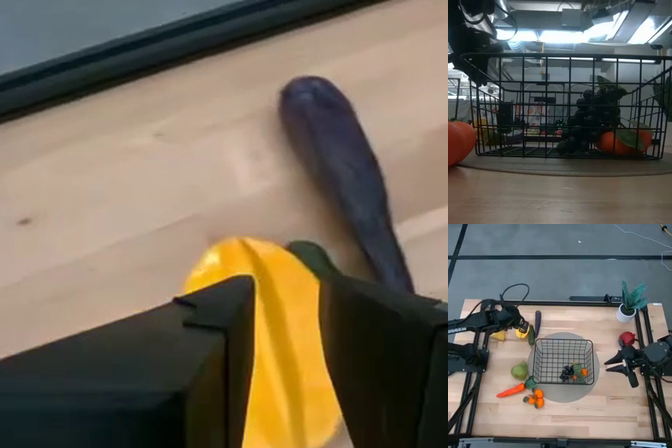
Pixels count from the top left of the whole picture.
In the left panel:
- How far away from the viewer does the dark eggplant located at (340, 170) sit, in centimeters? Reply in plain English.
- The dark eggplant located at (340, 170) has a depth from the camera of 24.9 cm.
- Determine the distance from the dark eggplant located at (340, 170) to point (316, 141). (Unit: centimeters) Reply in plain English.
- The dark eggplant located at (340, 170) and point (316, 141) are 2.0 cm apart.
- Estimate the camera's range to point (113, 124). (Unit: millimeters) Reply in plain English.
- Seen from the camera, point (113, 124) lies at a depth of 292 mm.
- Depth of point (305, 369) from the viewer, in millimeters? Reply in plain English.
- Seen from the camera, point (305, 369) lies at a depth of 220 mm.
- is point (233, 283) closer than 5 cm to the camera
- No
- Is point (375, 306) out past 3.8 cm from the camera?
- Yes
